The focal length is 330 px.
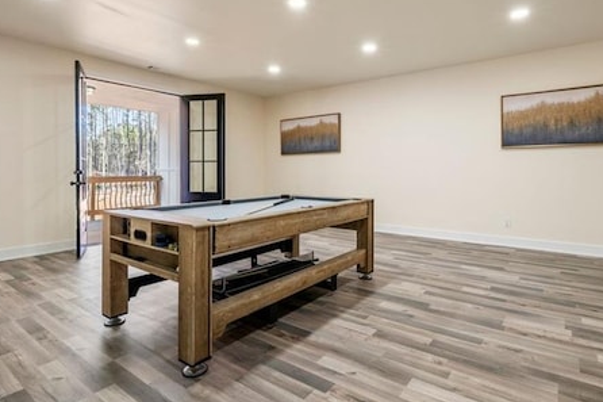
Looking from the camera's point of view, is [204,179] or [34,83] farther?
[204,179]

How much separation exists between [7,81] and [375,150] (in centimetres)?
493

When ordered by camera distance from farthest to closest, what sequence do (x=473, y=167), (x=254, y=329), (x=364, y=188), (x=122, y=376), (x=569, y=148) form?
(x=364, y=188) > (x=473, y=167) > (x=569, y=148) > (x=254, y=329) > (x=122, y=376)

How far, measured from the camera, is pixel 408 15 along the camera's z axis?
121 inches

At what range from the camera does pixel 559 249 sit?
4046mm

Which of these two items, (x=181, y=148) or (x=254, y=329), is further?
(x=181, y=148)

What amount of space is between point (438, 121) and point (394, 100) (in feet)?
2.66

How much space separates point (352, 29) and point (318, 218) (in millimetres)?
2191

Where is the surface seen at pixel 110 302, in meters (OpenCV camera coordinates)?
(-1.25, 0.65, 2.30)

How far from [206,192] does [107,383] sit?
171 inches

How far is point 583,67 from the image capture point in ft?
12.1

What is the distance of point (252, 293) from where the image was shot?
2.10 meters

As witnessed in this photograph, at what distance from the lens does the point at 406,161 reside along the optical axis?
17.0ft

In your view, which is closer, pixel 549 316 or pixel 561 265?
pixel 549 316

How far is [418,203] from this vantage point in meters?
5.11

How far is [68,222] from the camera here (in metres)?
4.38

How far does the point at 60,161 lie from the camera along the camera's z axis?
4265mm

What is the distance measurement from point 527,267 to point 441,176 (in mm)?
1768

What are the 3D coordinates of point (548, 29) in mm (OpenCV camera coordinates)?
(2652, -1846, 3280)

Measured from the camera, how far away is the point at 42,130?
4.10 metres

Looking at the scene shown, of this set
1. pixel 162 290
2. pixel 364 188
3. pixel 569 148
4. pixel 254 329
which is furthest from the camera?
pixel 364 188

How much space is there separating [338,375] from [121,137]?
7.48 metres

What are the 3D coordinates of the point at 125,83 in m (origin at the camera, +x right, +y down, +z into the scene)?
(-2.56, -1.74, 4.82)
